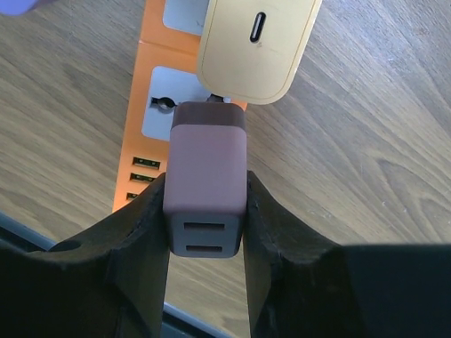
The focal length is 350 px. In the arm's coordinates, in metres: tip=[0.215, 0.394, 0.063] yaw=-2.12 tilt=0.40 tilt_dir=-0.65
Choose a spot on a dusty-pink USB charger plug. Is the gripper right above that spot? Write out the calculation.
Dusty-pink USB charger plug: pixel (207, 179)
Going straight down, the gripper lands at: (208, 172)
Gap right in the picture ≈ -0.001 m
Gap up in the picture ≈ 0.018 m
Picture right, in the arm's axes = (cos(yaw), sin(yaw)) = (cos(-2.12), sin(-2.12)) = (-0.522, -0.853)
Picture up, in the arm's axes = (-sin(yaw), cos(yaw)) = (0.853, -0.522)
Move = gap right × picture right + gap up × picture up = -0.001 × (-0.522, -0.853) + 0.018 × (0.853, -0.522) = (0.016, -0.009) m
Goal = tip + move = (0.215, 0.394) + (0.016, -0.009) = (0.231, 0.385) m
Distance to move = √(0.016² + (-0.009)²) = 0.018 m
Lined up (within 0.02 m)? 0.018 < 0.02, so yes
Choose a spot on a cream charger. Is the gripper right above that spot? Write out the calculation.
Cream charger: pixel (262, 18)
Going straight down, the gripper lands at: (208, 172)
Gap right in the picture ≈ 0.015 m
Gap up in the picture ≈ 0.069 m
Picture right, in the arm's axes = (cos(yaw), sin(yaw)) = (cos(-2.12), sin(-2.12)) = (-0.522, -0.853)
Picture up, in the arm's axes = (-sin(yaw), cos(yaw)) = (0.853, -0.522)
Move = gap right × picture right + gap up × picture up = 0.015 × (-0.522, -0.853) + 0.069 × (0.853, -0.522) = (0.051, -0.049) m
Goal = tip + move = (0.215, 0.394) + (0.051, -0.049) = (0.266, 0.345) m
Distance to move = √(0.051² + (-0.049)²) = 0.071 m
Lined up (within 0.02 m)? 0.071 ≥ 0.02, so no
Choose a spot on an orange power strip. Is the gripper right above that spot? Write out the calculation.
Orange power strip: pixel (140, 125)
Going straight down, the gripper lands at: (208, 172)
Gap right in the picture ≈ -0.028 m
Gap up in the picture ≈ 0.018 m
Picture right, in the arm's axes = (cos(yaw), sin(yaw)) = (cos(-2.12), sin(-2.12)) = (-0.522, -0.853)
Picture up, in the arm's axes = (-sin(yaw), cos(yaw)) = (0.853, -0.522)
Move = gap right × picture right + gap up × picture up = -0.028 × (-0.522, -0.853) + 0.018 × (0.853, -0.522) = (0.030, 0.014) m
Goal = tip + move = (0.215, 0.394) + (0.030, 0.014) = (0.245, 0.408) m
Distance to move = √(0.030² + 0.014²) = 0.033 m
Lined up (within 0.02 m)? 0.033 ≥ 0.02, so no
